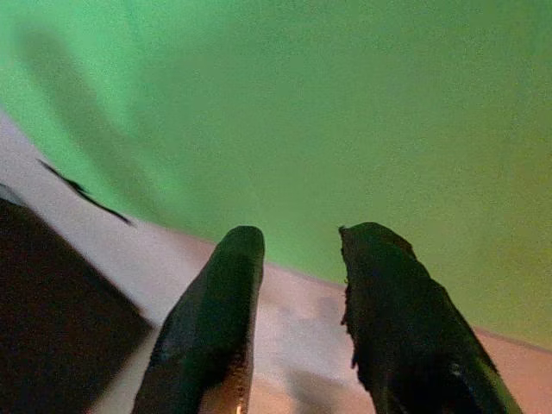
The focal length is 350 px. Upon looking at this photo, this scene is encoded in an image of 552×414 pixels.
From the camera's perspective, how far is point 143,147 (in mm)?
234

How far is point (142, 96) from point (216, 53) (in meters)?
0.07

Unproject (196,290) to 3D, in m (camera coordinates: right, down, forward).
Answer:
(-0.016, 0.017, 0.068)

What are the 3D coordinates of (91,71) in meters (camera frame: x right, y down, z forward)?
(-0.104, -0.074, 0.196)

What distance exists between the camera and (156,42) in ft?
0.50

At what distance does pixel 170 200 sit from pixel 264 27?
188 mm

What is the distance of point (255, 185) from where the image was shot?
7.67 inches

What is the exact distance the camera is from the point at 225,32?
0.13m

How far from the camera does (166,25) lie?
5.60 inches

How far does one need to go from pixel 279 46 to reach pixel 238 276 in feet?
0.29

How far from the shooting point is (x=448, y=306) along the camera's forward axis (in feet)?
0.22

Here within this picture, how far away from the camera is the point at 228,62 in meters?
0.14

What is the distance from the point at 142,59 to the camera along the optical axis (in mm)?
165

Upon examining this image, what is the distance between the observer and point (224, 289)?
6.8 cm

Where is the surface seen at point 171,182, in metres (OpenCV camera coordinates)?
(-0.076, -0.015, 0.253)
